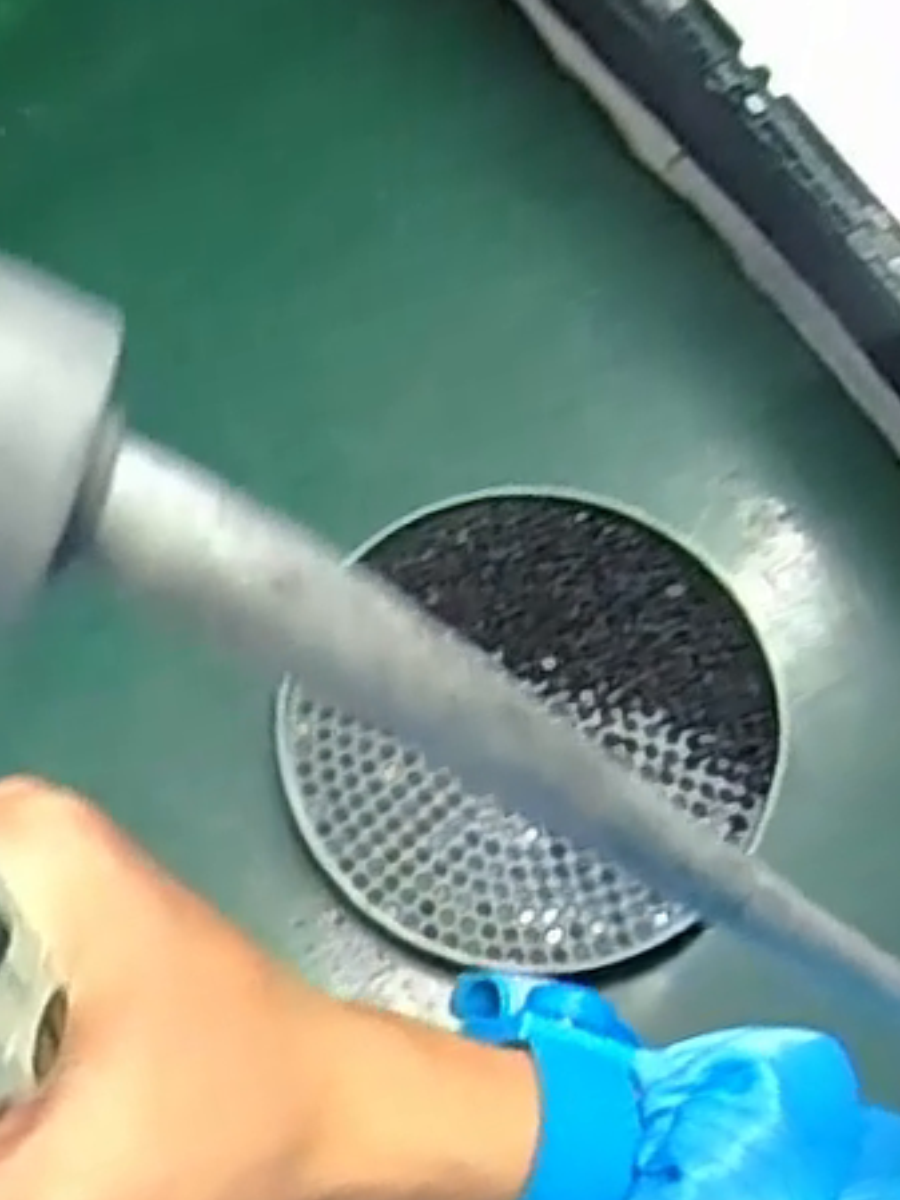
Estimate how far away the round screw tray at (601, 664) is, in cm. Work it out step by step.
Edge pixels: (272, 732), (784, 732)
Physical size ≈ 12.0 cm
Apparent size = 784 − 272 = 512 px
Focal length ≈ 1600 px
Distance = focal length × physical size / apparent size = 1600 × 12.0 / 512 = 37.5 cm
